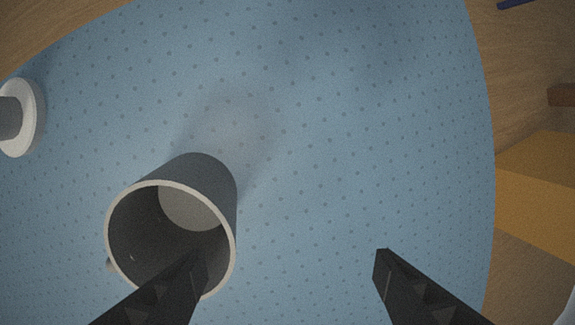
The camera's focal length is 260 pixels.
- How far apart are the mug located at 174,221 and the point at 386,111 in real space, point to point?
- The direct distance between the mug located at 174,221 and the point at 386,111 works out to 24.5 cm.
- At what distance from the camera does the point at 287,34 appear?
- From where the picture was taken, the point at 287,34 is about 23.3 cm away.
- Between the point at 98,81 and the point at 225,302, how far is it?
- Going straight from the point at 225,302 to the point at 98,81 covers 27.6 cm.
